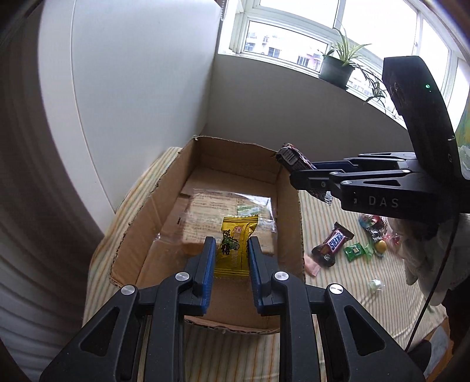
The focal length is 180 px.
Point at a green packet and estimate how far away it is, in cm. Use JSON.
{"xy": [354, 251], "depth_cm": 23.8}
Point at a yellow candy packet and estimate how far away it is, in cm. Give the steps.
Pixel: (237, 230)
Opposite edges: (230, 275), (241, 216)
Size in pixels = √((241 - 230)² + (275 - 216)²) = 60 px
Real size ≈ 4.2 cm
Depth = focal length × real size / size in pixels = 180 × 4.2 / 60 = 12.6 cm
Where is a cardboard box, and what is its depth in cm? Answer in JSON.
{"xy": [211, 163], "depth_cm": 31.5}
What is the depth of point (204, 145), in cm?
29.7
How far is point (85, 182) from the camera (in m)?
0.14
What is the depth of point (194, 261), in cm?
9.1
